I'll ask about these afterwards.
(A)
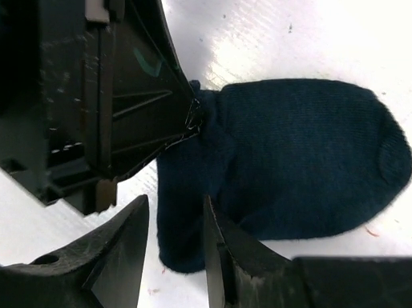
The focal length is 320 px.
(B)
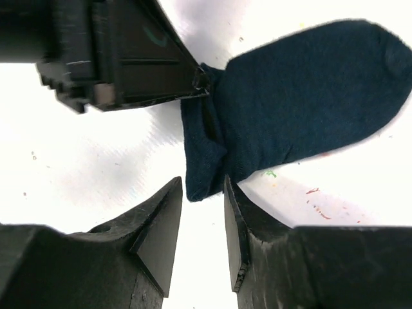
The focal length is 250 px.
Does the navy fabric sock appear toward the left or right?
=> right
